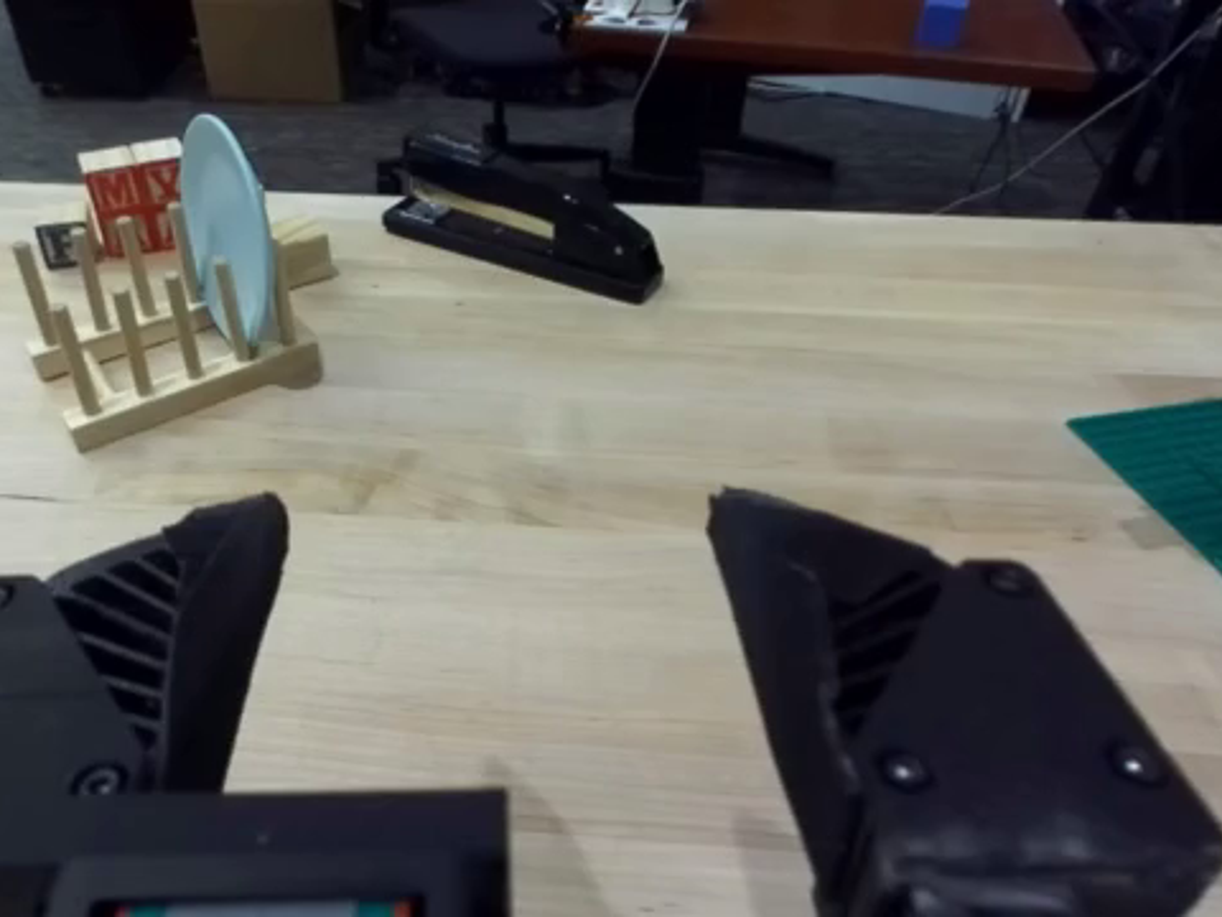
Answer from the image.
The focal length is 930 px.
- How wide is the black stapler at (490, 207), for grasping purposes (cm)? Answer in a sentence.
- Measured across, the black stapler at (490, 207) comes to 5.8 centimeters.
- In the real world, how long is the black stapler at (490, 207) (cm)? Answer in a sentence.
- The span of the black stapler at (490, 207) along its longest direction is 16.6 centimeters.
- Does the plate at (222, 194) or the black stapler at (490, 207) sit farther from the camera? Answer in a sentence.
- For the plate at (222, 194) versus the black stapler at (490, 207), the deeper object is the black stapler.
